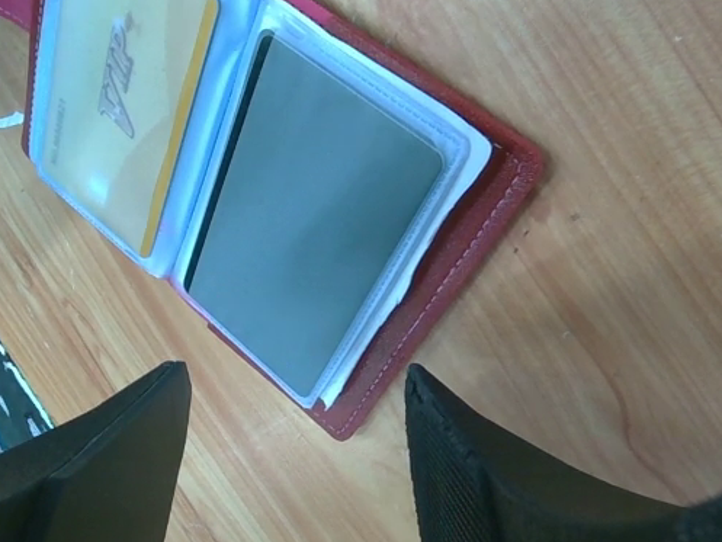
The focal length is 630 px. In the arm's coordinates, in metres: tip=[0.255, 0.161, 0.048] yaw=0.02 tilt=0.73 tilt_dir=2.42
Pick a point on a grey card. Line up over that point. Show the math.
Grey card: pixel (327, 175)
Spot straight below the gripper: (341, 339)
Offset right in the picture ≈ -0.003 m
Offset up in the picture ≈ 0.043 m
Picture right, in the arm's axes = (cos(yaw), sin(yaw)) = (cos(0.02), sin(0.02)) = (1.000, 0.020)
Picture up, in the arm's axes = (-sin(yaw), cos(yaw)) = (-0.020, 1.000)
Move = offset right × picture right + offset up × picture up = -0.003 × (1.000, 0.020) + 0.043 × (-0.020, 1.000) = (-0.004, 0.043) m
Target = tip + move = (0.255, 0.161) + (-0.004, 0.043) = (0.251, 0.204) m
Distance to move = √((-0.004)² + 0.043²) = 0.043 m
Lined up already (within 0.02 m)? 0.043 ≥ 0.02, so no
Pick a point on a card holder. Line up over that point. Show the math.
Card holder: pixel (455, 209)
Spot straight below the gripper: (341, 339)
Offset right in the picture ≈ 0.028 m
Offset up in the picture ≈ 0.038 m
Picture right, in the arm's axes = (cos(yaw), sin(yaw)) = (cos(0.02), sin(0.02)) = (1.000, 0.020)
Picture up, in the arm's axes = (-sin(yaw), cos(yaw)) = (-0.020, 1.000)
Move = offset right × picture right + offset up × picture up = 0.028 × (1.000, 0.020) + 0.038 × (-0.020, 1.000) = (0.027, 0.039) m
Target = tip + move = (0.255, 0.161) + (0.027, 0.039) = (0.282, 0.200) m
Distance to move = √(0.027² + 0.039²) = 0.047 m
Lined up already (within 0.02 m)? 0.047 ≥ 0.02, so no
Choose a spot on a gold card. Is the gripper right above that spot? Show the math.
Gold card: pixel (138, 13)
Spot straight below the gripper: (341, 339)
Offset right in the picture ≈ -0.061 m
Offset up in the picture ≈ 0.080 m
Picture right, in the arm's axes = (cos(yaw), sin(yaw)) = (cos(0.02), sin(0.02)) = (1.000, 0.020)
Picture up, in the arm's axes = (-sin(yaw), cos(yaw)) = (-0.020, 1.000)
Move = offset right × picture right + offset up × picture up = -0.061 × (1.000, 0.020) + 0.080 × (-0.020, 1.000) = (-0.063, 0.079) m
Target = tip + move = (0.255, 0.161) + (-0.063, 0.079) = (0.192, 0.240) m
Distance to move = √((-0.063)² + 0.079²) = 0.101 m
Lined up (within 0.02 m)? 0.101 ≥ 0.02, so no
